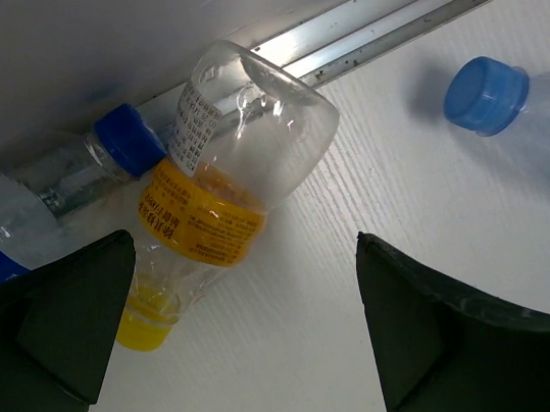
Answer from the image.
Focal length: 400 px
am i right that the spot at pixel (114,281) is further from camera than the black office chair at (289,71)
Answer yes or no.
not in frame
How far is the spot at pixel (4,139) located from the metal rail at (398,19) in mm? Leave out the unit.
208
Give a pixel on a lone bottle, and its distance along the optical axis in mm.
(541,116), 189mm
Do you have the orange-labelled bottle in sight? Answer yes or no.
yes
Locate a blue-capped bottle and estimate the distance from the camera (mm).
(31,218), 170mm
